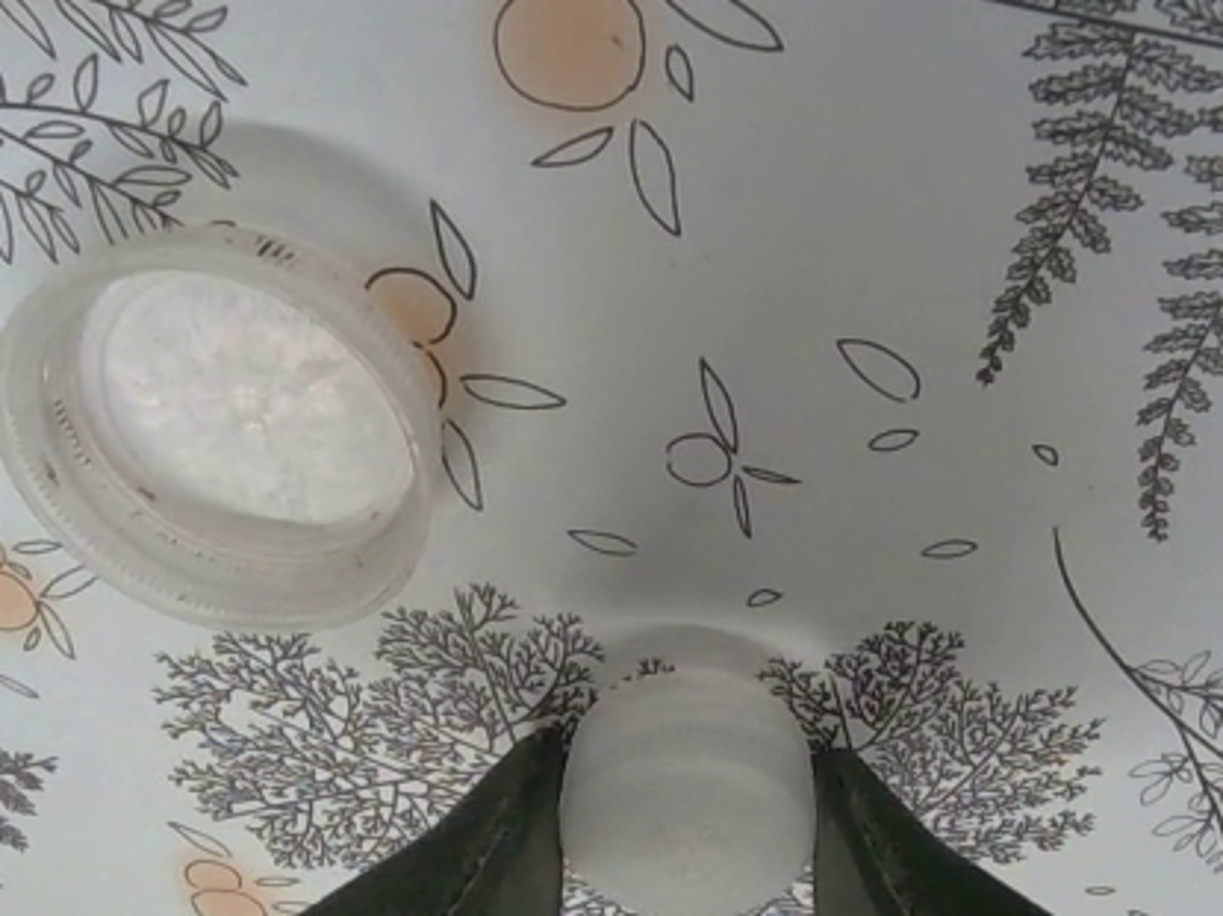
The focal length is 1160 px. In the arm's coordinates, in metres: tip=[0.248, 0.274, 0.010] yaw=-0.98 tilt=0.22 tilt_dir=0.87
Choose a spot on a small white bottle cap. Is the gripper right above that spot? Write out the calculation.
Small white bottle cap: pixel (682, 770)
Going straight down, the gripper lands at: (690, 765)
Gap right in the image: about 0.000 m
Gap up in the image: about 0.009 m
Image right, in the arm's axes = (cos(yaw), sin(yaw)) = (cos(-0.98), sin(-0.98)) = (0.557, -0.830)
Image up, in the arm's axes = (-sin(yaw), cos(yaw)) = (0.830, 0.557)
Move = gap right * image right + gap up * image up = 0.000 * (0.557, -0.830) + 0.009 * (0.830, 0.557) = (0.007, 0.005) m
Goal = tip + move = (0.248, 0.274) + (0.007, 0.005) = (0.255, 0.279) m
Distance to move = sqrt(0.007^2 + 0.005^2) = 0.009 m
Lined up (within 0.02 m)? 0.009 < 0.02, so yes
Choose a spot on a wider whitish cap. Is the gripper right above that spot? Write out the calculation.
Wider whitish cap: pixel (231, 431)
Going straight down, the gripper lands at: (690, 765)
Gap right in the image: about -0.048 m
Gap up in the image: about 0.048 m
Image right, in the arm's axes = (cos(yaw), sin(yaw)) = (cos(-0.98), sin(-0.98)) = (0.557, -0.830)
Image up, in the arm's axes = (-sin(yaw), cos(yaw)) = (0.830, 0.557)
Move = gap right * image right + gap up * image up = -0.048 * (0.557, -0.830) + 0.048 * (0.830, 0.557) = (0.013, 0.067) m
Goal = tip + move = (0.248, 0.274) + (0.013, 0.067) = (0.261, 0.341) m
Distance to move = sqrt(0.013^2 + 0.067^2) = 0.068 m
Lined up (within 0.02 m)? 0.068 >= 0.02, so no
